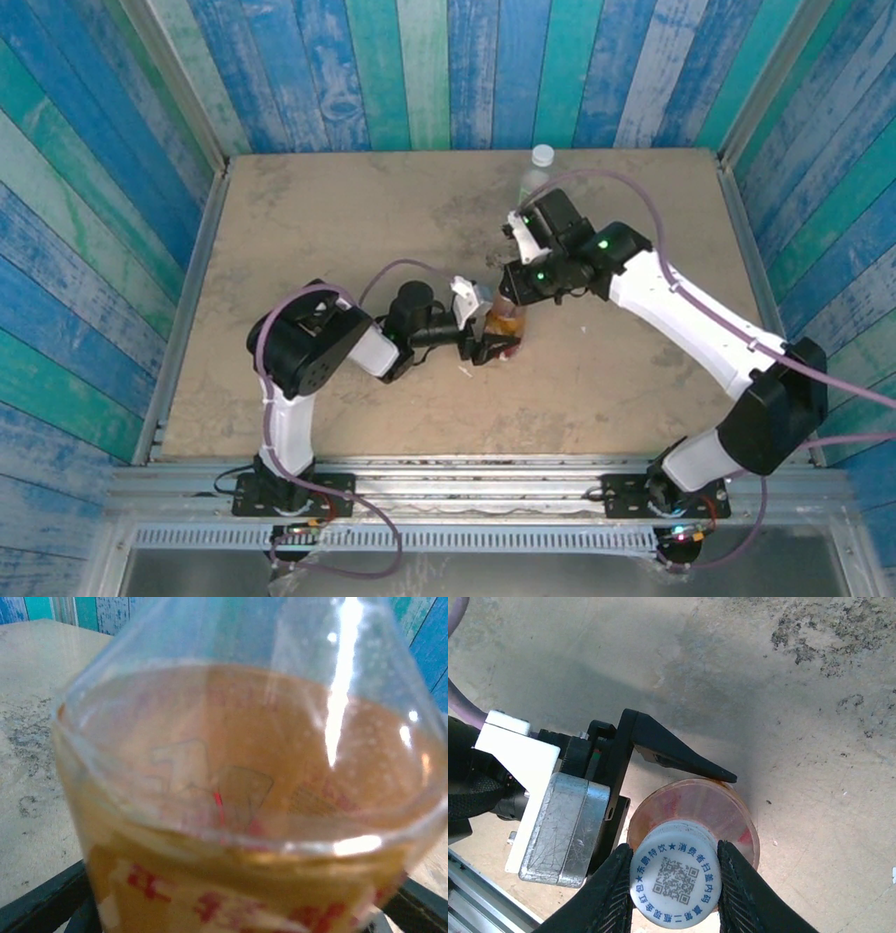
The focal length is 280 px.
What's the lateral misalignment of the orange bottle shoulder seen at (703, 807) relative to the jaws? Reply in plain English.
I'd say 1.5 centimeters right.
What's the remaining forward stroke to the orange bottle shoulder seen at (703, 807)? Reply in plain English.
Estimated 4.8 centimeters.
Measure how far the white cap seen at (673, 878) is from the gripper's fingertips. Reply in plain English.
The gap is 1.3 centimeters.
